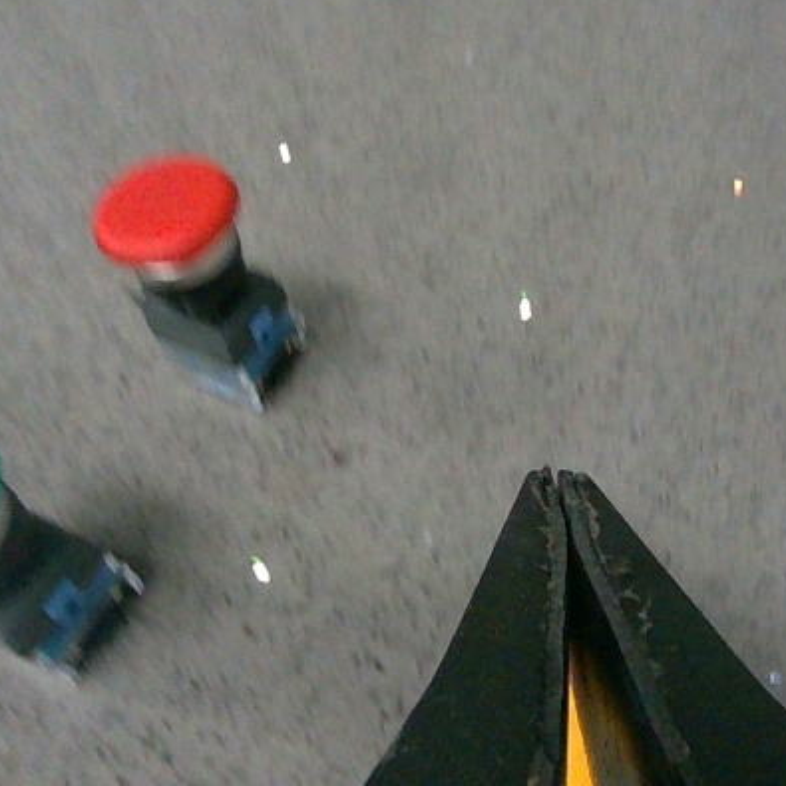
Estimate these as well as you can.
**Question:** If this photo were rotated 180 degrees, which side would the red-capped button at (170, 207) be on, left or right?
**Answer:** right

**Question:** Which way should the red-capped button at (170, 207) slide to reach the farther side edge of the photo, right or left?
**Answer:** right

